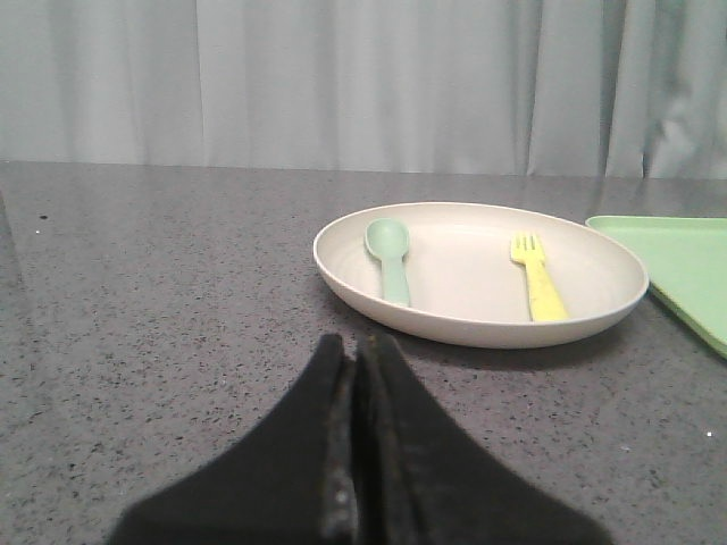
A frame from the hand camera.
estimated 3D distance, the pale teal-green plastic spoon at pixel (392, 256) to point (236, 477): 361 mm.
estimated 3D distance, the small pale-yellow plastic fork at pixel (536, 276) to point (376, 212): 146 mm.
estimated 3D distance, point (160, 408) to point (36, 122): 627 mm.
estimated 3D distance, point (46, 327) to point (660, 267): 442 mm.
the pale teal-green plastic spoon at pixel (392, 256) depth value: 425 mm.
